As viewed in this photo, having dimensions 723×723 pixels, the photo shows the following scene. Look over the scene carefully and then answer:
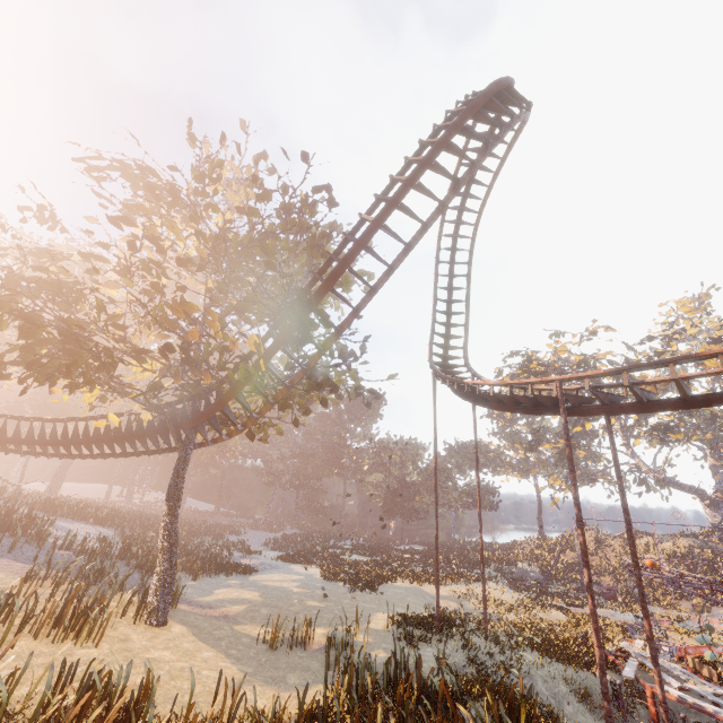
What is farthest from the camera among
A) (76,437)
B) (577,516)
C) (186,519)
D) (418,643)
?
(186,519)

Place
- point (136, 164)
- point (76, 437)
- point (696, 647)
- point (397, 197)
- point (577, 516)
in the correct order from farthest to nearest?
point (76, 437), point (696, 647), point (136, 164), point (397, 197), point (577, 516)

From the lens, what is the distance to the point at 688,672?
42.6ft

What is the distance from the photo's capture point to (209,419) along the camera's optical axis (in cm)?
1416

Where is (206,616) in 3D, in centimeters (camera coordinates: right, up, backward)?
(-650, -1065, -1512)

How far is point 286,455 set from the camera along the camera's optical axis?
7550 cm

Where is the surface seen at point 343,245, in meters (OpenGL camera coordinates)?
(-0.63, 4.18, -13.05)

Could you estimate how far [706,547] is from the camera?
34.9 meters

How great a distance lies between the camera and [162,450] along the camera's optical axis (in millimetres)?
17297

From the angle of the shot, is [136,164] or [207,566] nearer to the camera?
[136,164]

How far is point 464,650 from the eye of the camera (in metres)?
13.9

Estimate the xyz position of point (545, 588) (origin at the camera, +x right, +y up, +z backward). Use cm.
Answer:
(1658, -2046, -3266)

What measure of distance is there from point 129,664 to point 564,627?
21.9m

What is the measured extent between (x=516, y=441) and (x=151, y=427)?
5843cm

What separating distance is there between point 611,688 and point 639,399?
1026 centimetres

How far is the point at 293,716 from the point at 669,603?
112 ft

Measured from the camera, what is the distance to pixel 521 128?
16500 millimetres

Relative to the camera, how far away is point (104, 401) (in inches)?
751

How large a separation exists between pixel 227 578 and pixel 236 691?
17473mm

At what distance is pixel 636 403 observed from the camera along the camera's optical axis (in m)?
10.0

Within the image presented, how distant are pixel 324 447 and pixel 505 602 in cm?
4784

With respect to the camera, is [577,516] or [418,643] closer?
[577,516]

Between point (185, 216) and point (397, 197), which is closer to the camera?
point (397, 197)
